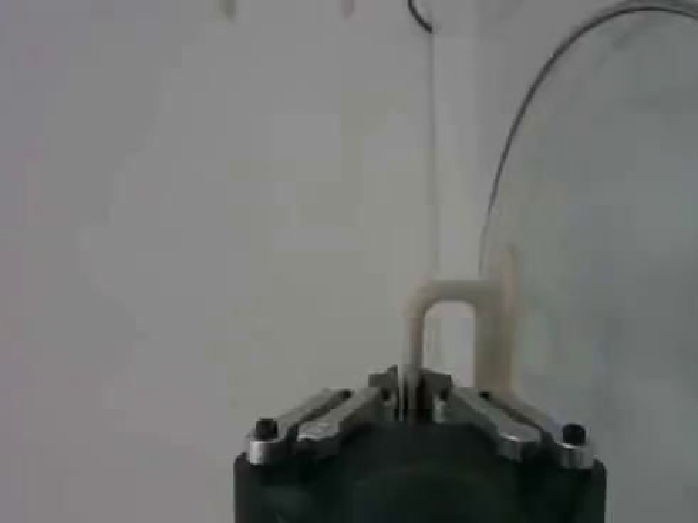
Question: I'd like the distance from the camera to point column 306, row 238. Measure in inches.
Answer: 22.6

Question: Give an estimate of the distance between point column 509, row 83 and point column 388, row 142. Measure in inches.
Answer: 8.6

Question: Estimate, in the real 3D scene, the distance from point column 103, row 408 to point column 525, row 46. Measure in inches.
Answer: 23.0

Question: Okay, how far behind point column 525, row 46 does point column 388, row 142 sit in inches?
Answer: 9.0

Question: In this photo, does point column 232, row 149 lie less than 10 inches from the point the shot was taken from?
Answer: No.

Question: Is point column 509, row 83 in excess of 30 inches from the lens?
Answer: No.

Question: Which of the two, point column 673, row 98 or point column 103, row 408, is further from the camera?
Answer: point column 103, row 408

